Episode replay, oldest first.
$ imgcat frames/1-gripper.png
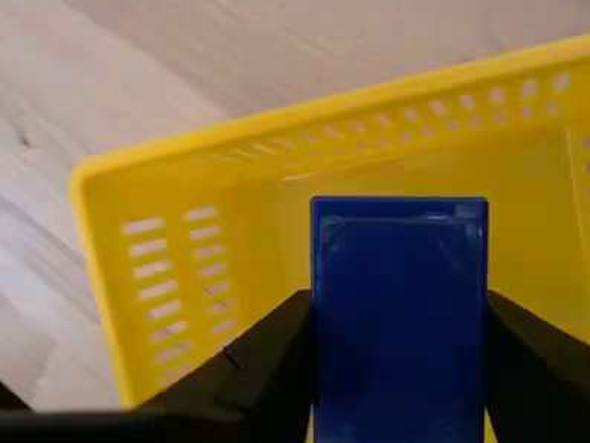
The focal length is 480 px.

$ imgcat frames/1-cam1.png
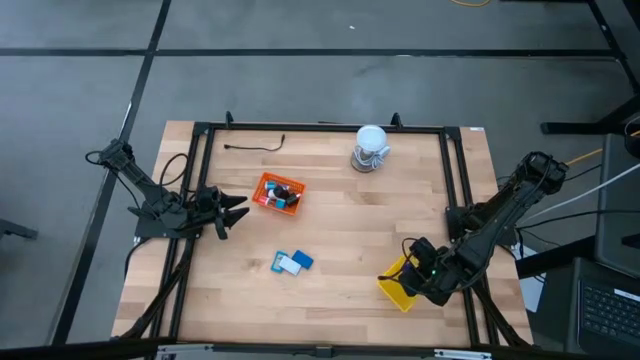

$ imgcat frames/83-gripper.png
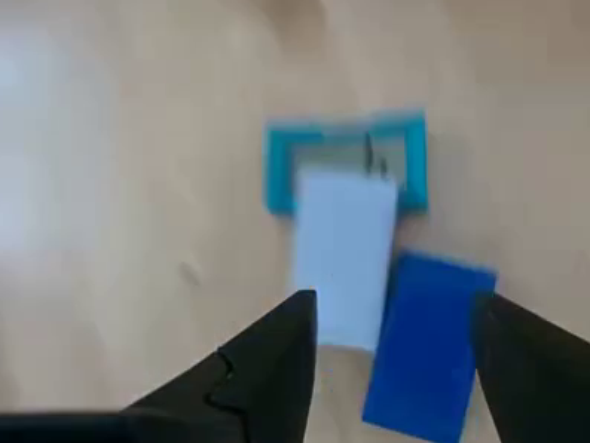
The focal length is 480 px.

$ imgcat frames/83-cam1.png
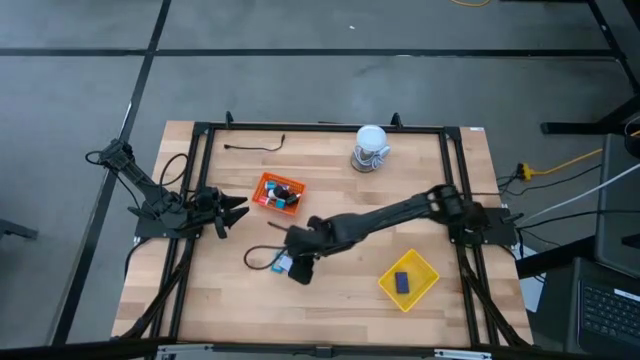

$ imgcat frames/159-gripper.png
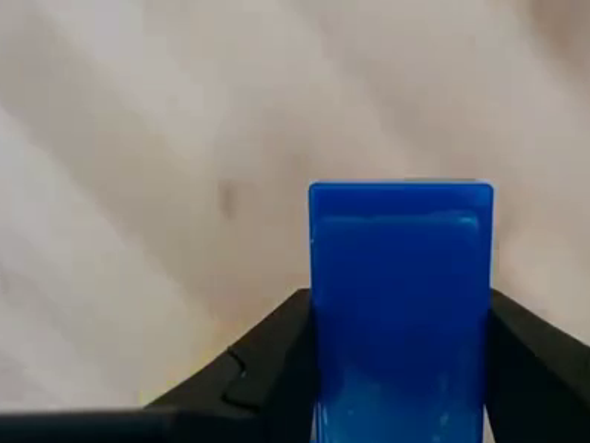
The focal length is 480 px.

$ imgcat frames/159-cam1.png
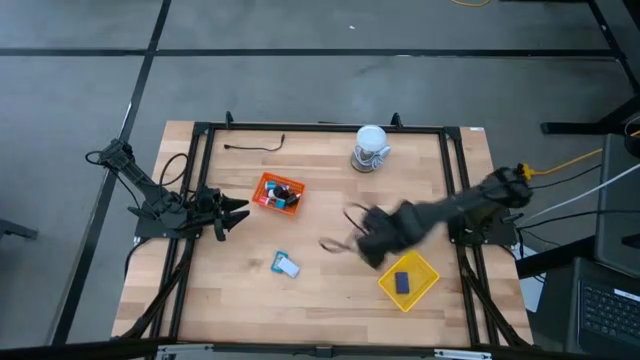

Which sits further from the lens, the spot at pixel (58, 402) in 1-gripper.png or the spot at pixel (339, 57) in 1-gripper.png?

the spot at pixel (58, 402) in 1-gripper.png

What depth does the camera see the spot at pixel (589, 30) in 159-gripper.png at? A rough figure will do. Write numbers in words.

twenty-five centimetres

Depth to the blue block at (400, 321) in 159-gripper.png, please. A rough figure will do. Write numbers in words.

nine centimetres

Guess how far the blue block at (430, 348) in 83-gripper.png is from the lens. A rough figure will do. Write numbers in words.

seventeen centimetres

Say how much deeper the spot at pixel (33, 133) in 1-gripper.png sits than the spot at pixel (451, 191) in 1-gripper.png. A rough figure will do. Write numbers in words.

eight centimetres

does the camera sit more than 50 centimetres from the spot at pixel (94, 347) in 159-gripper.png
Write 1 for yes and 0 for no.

0

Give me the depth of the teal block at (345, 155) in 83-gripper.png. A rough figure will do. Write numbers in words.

nineteen centimetres

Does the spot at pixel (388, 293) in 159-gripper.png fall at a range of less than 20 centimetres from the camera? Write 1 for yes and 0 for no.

1

